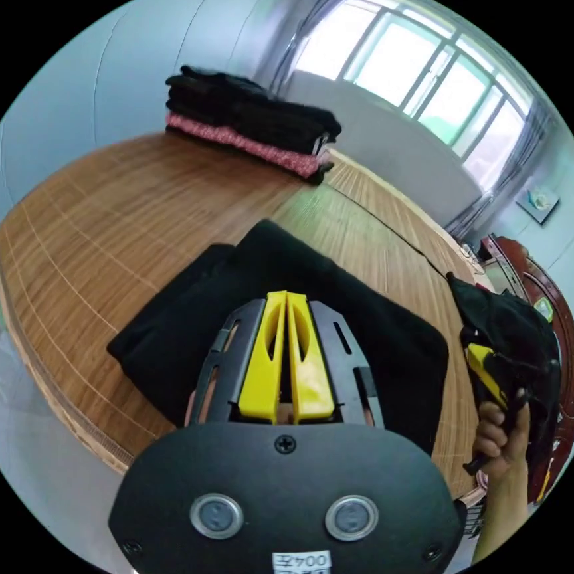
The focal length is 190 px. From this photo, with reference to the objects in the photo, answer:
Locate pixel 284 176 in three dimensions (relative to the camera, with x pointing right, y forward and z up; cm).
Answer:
(-0.6, 46.7, 30.3)

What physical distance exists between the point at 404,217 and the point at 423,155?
1.299 m

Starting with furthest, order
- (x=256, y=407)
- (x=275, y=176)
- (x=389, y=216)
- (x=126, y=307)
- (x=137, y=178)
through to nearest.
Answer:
(x=389, y=216) > (x=275, y=176) > (x=137, y=178) > (x=126, y=307) > (x=256, y=407)

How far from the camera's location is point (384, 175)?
151.6 cm

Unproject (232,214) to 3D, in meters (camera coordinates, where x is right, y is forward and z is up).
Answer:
(-0.092, 0.300, 0.125)

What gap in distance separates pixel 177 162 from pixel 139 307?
38.9cm

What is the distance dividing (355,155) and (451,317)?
171.5cm

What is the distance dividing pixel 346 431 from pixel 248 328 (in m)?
0.064

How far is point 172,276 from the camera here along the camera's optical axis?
19.7cm

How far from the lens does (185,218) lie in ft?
0.842

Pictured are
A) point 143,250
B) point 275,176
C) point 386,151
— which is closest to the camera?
point 143,250

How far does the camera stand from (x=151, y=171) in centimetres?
30.2

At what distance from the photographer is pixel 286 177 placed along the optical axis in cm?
46.5

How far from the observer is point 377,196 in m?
0.718

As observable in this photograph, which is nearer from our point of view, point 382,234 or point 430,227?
point 382,234

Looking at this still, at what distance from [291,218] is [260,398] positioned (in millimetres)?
344

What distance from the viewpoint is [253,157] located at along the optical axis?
483 millimetres

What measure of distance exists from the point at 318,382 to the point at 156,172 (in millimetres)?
474

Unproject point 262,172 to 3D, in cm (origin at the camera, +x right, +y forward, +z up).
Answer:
(-6.3, 43.7, 29.9)

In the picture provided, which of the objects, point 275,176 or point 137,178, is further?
point 275,176

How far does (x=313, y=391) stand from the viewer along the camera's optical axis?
64 millimetres

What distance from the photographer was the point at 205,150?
42.9 centimetres

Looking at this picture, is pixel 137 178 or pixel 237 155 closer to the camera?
pixel 137 178
